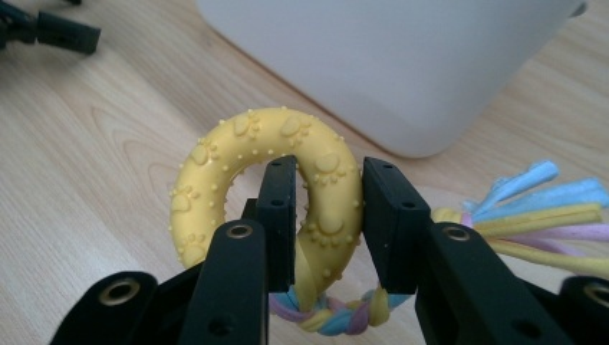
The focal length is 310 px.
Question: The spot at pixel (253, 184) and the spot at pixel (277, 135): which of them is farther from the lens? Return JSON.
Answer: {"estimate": "spot at pixel (253, 184)"}

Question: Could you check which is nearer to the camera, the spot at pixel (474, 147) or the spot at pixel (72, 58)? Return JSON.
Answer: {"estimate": "spot at pixel (474, 147)"}

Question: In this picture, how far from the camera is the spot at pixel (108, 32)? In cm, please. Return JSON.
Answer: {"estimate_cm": 28.1}

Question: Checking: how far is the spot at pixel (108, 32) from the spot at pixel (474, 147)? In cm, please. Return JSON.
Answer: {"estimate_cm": 32.6}

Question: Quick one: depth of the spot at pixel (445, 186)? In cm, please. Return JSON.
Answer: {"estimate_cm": 21.3}

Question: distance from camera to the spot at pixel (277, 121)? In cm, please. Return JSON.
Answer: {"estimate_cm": 10.5}

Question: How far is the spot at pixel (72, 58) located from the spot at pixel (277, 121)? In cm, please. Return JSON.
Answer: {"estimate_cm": 26.3}

